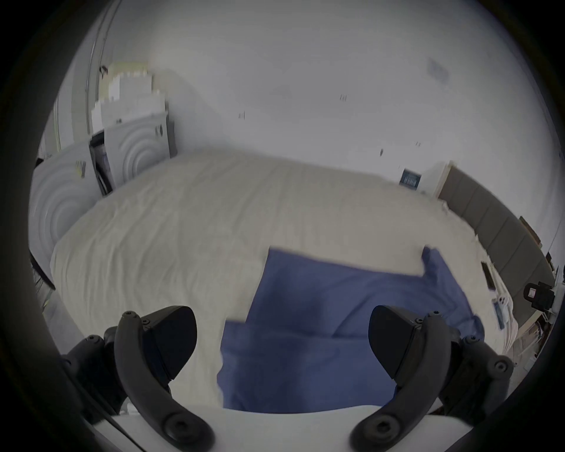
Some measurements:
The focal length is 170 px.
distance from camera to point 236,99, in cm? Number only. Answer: 88.7
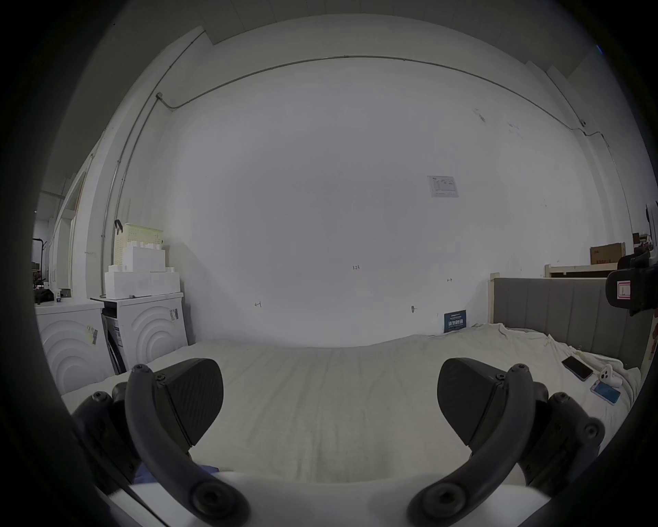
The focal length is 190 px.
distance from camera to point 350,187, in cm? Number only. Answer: 118.5
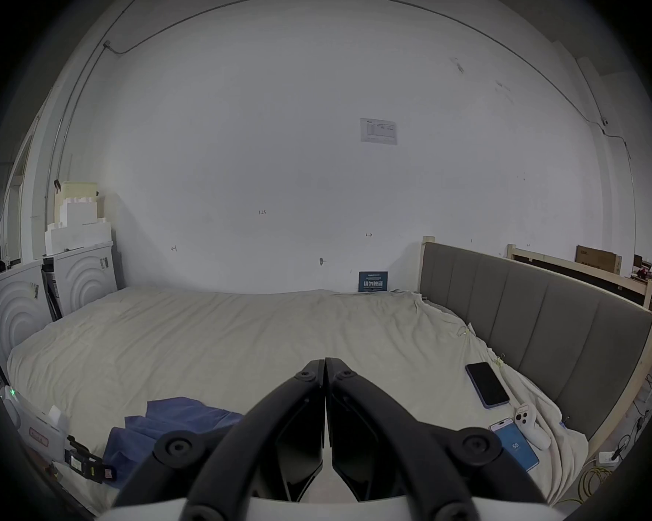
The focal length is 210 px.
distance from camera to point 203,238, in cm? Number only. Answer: 115.9
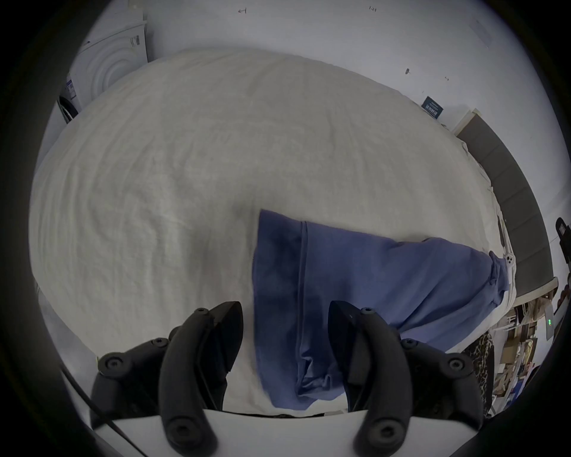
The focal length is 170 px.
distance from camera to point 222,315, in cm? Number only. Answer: 9.0
